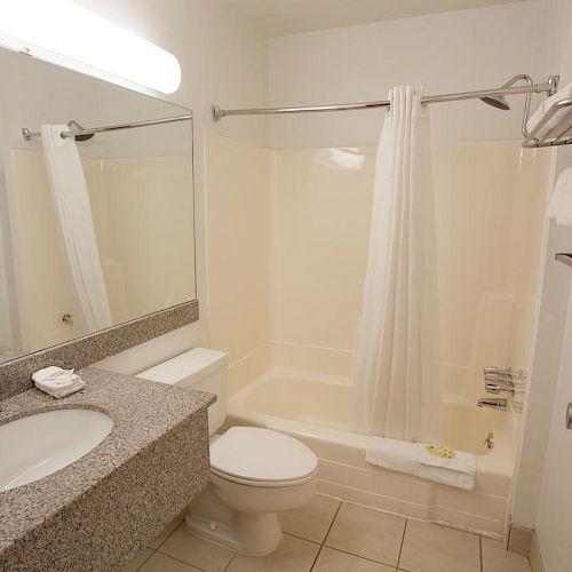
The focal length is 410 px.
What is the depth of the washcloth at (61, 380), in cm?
114.6
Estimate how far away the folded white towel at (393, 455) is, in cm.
176.9
